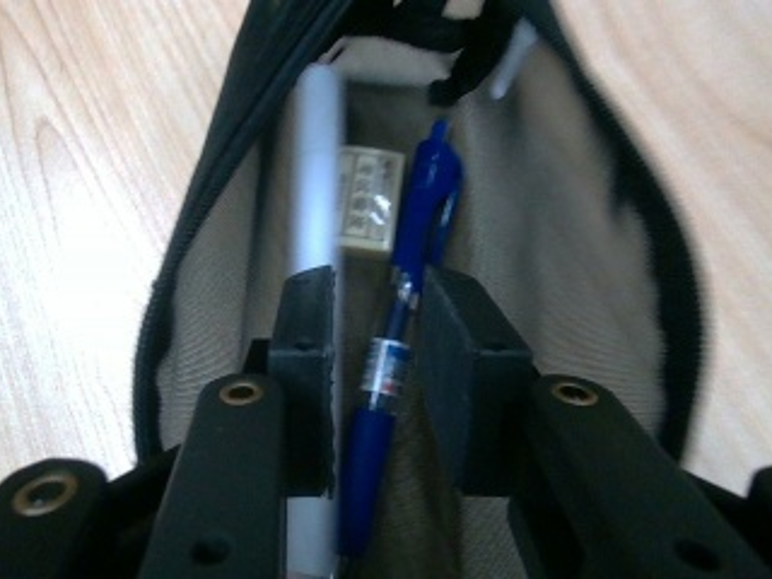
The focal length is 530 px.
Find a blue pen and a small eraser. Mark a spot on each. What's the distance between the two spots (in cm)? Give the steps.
Blue pen: pixel (423, 199), depth ~ 16.3 cm
Small eraser: pixel (370, 199), depth ~ 15.9 cm
Gap in the image plane ~ 1.7 cm
Depth gap = 16.3 - 15.9 = 0.4 cm
Straight-line distance = sqrt(gap in the image plane**2 + depth gap**2) = sqrt(1.7**2 + 0.4**2) = 1.7 cm
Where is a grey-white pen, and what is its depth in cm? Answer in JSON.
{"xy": [314, 158], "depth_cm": 15.0}
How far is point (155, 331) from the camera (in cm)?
8.4
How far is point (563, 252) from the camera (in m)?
0.168
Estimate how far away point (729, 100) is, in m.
0.181
